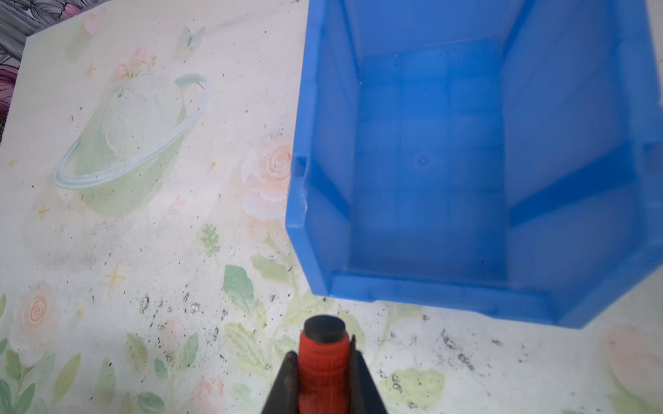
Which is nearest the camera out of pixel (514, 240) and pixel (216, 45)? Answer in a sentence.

Of pixel (514, 240) and pixel (216, 45), the one in front from the camera's view is pixel (514, 240).

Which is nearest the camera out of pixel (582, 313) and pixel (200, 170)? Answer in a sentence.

Of pixel (582, 313) and pixel (200, 170), the one in front from the camera's view is pixel (582, 313).

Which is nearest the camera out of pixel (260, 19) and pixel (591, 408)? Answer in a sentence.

Of pixel (260, 19) and pixel (591, 408), the one in front from the camera's view is pixel (591, 408).

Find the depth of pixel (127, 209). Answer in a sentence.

The distance from the camera to pixel (127, 209) is 311 millimetres.

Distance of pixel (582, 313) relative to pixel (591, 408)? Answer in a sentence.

Pixel (591, 408) and pixel (582, 313) sit about 102 millimetres from each other.

